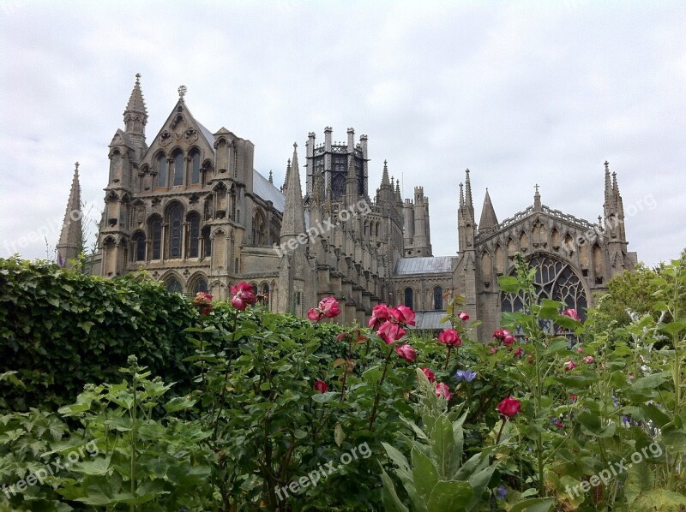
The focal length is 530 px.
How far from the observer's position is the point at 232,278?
2822 cm

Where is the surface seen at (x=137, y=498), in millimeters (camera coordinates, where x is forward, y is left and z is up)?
(2387, 919, -1088)

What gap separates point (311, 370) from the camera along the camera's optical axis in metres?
4.04

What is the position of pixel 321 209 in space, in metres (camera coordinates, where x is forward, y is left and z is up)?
(33.66, 1.38, 2.95)

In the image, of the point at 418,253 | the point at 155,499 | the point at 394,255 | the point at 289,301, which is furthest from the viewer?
the point at 418,253

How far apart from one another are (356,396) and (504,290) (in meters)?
1.23

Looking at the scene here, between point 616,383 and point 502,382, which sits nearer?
point 616,383

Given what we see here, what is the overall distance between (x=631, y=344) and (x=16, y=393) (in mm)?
7026

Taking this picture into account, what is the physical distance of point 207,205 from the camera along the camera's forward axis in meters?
30.5

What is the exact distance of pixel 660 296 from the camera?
4.13 m

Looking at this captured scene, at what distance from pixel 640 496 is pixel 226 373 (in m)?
2.66

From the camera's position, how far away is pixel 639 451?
2922mm

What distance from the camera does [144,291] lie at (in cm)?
892

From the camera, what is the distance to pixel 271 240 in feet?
118

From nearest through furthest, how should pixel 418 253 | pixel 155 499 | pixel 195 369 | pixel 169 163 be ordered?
pixel 155 499, pixel 195 369, pixel 169 163, pixel 418 253

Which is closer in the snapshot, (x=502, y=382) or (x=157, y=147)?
(x=502, y=382)

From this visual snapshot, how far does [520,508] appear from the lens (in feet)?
7.75

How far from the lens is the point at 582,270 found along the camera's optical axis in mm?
37969

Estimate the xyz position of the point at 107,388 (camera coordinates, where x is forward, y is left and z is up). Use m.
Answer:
(3.15, 1.39, -0.78)

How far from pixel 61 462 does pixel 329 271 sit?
94.1 feet

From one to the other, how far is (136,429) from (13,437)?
96 centimetres

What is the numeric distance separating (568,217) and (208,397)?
39987 millimetres
